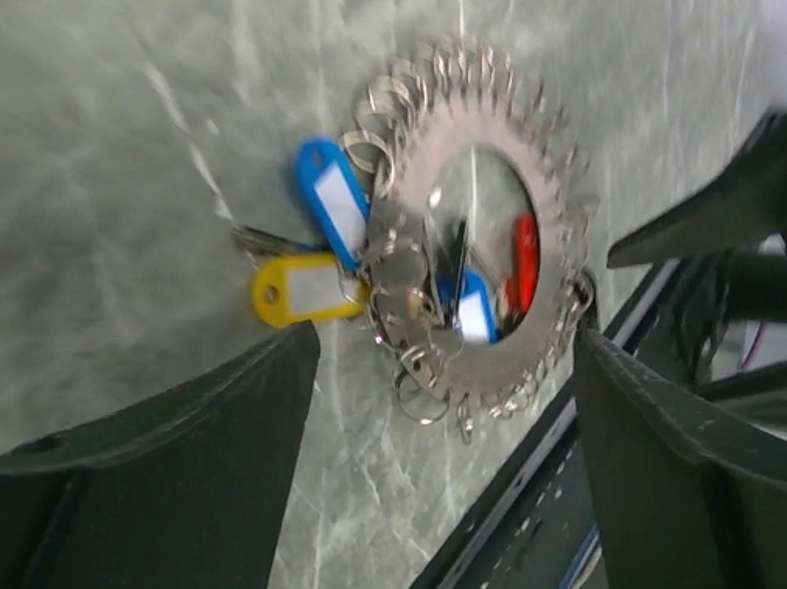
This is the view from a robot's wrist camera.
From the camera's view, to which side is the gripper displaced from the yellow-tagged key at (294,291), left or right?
right
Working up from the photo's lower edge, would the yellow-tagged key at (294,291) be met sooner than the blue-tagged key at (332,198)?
yes
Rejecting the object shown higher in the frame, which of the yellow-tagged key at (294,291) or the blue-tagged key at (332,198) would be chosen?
the yellow-tagged key
